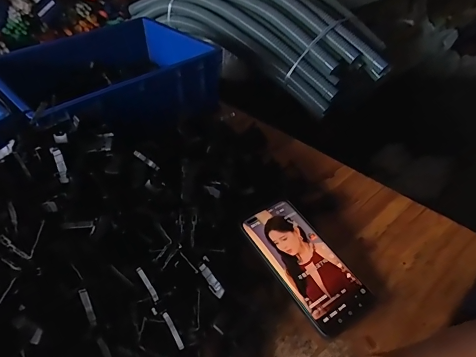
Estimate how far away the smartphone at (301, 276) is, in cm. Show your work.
Edges: (261, 210), (353, 321)
Physical size parallel to the image plane ≈ 16.8 cm
Apparent size = √((353 - 261)² + (321 - 210)²) = 144 px
Focal length ≈ 350 px
Depth = focal length · physical size / apparent size = 350 · 16.8 / 144 = 40.8 cm
